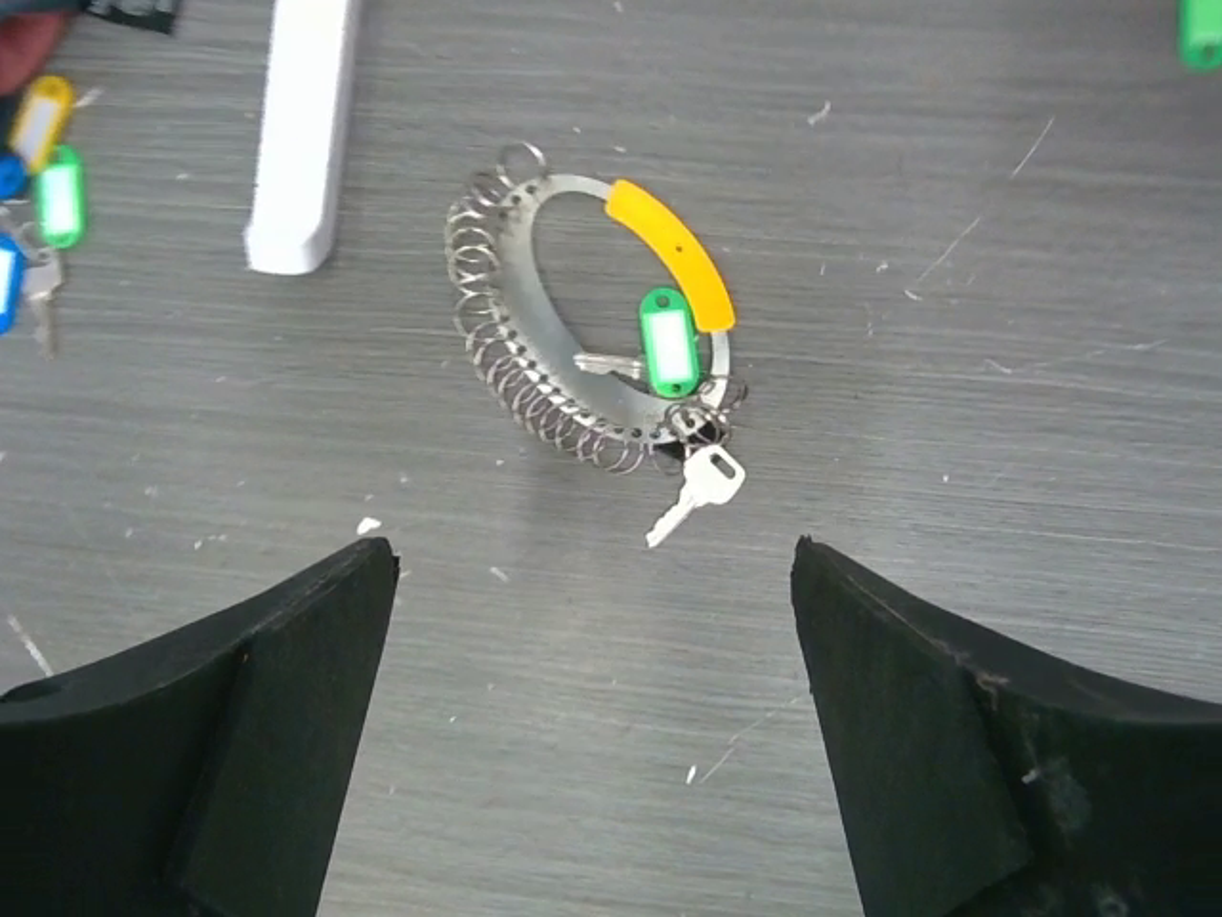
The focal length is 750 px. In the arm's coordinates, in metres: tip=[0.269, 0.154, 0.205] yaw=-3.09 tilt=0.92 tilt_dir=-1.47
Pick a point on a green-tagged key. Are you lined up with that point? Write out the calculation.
Green-tagged key: at (669, 329)
Where the gripper would land if lowered straight down: (625, 526)
Error right in the picture ≈ 0.019 m
Error up in the picture ≈ 0.086 m
Picture right, in the arm's axes = (cos(yaw), sin(yaw)) = (cos(-3.09), sin(-3.09)) = (-0.999, -0.052)
Picture up, in the arm's axes = (-sin(yaw), cos(yaw)) = (0.052, -0.999)
Move = error right * picture right + error up * picture up = 0.019 * (-0.999, -0.052) + 0.086 * (0.052, -0.999) = (-0.015, -0.087) m
Target = tip + move = (0.269, 0.154) + (-0.015, -0.087) = (0.254, 0.067) m
Length of the move = sqrt((-0.015)^2 + (-0.087)^2) = 0.088 m
Lined up (within 0.02 m)? 0.088 >= 0.02, so no
